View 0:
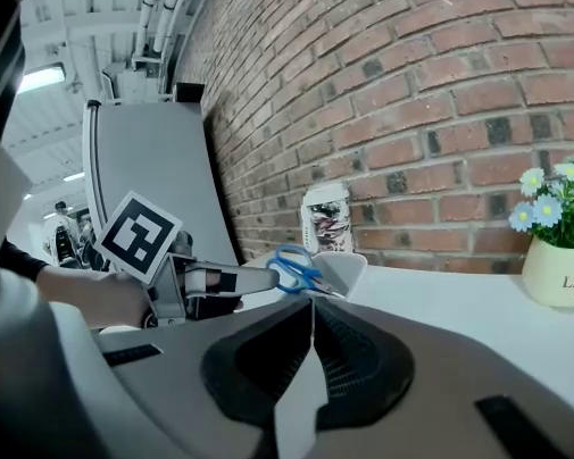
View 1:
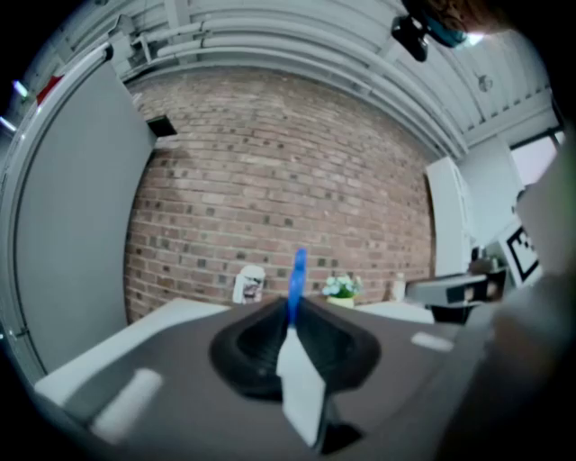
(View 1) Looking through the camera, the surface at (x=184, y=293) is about forty-eight centimetres away.
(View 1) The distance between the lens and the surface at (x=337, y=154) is seventy-four centimetres.
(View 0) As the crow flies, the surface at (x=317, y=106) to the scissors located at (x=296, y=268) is thirty-five centimetres.
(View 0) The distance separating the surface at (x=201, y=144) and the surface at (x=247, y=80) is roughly thirty-eight centimetres.
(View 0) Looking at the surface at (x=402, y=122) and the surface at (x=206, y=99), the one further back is the surface at (x=206, y=99).
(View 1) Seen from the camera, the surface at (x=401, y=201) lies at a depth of eighty-three centimetres.
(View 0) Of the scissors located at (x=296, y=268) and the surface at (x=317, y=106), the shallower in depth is the scissors located at (x=296, y=268).
